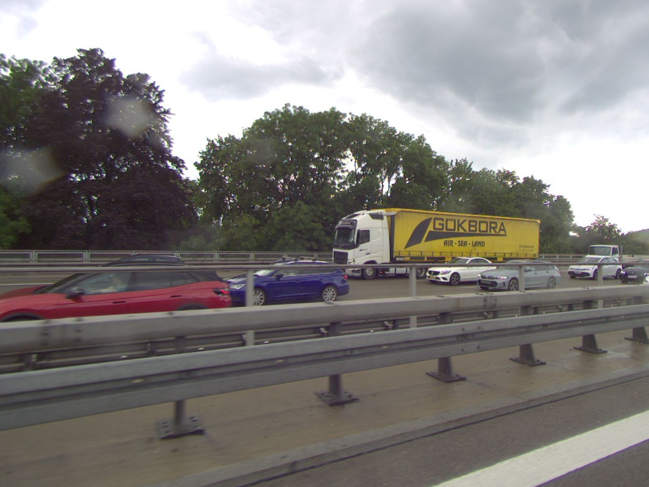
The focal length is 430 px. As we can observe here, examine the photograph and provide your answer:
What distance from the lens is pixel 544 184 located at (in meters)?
63.7

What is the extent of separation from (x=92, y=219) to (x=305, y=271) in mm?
22769

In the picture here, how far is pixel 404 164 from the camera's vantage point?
44769 mm

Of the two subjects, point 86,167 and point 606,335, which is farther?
point 86,167

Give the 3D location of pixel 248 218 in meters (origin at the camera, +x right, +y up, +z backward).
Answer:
(-6.70, 2.17, -38.29)

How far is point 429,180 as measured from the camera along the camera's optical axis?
150 ft

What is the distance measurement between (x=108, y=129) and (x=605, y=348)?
3590 centimetres

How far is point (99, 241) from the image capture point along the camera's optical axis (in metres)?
31.4

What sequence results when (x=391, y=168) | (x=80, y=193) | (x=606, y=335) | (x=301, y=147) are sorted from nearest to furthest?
1. (x=606, y=335)
2. (x=80, y=193)
3. (x=301, y=147)
4. (x=391, y=168)

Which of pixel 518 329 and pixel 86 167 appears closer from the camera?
pixel 518 329

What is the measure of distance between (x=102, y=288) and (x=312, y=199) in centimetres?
3593

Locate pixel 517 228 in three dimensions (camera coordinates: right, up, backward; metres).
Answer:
(14.11, 1.04, -30.65)

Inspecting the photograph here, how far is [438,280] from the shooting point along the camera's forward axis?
880 inches

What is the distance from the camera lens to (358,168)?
4928cm

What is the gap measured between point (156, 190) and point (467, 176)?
151ft

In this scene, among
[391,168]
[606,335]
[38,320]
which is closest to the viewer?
[606,335]

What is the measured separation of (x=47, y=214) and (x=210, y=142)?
21698mm

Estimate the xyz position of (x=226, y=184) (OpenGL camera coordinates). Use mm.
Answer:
(-12200, 7075, -54638)

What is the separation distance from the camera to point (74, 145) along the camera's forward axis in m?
31.7

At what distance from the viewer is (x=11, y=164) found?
120ft

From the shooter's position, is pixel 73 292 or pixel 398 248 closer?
pixel 73 292

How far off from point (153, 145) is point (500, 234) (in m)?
27.7

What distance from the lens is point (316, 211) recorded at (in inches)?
1601
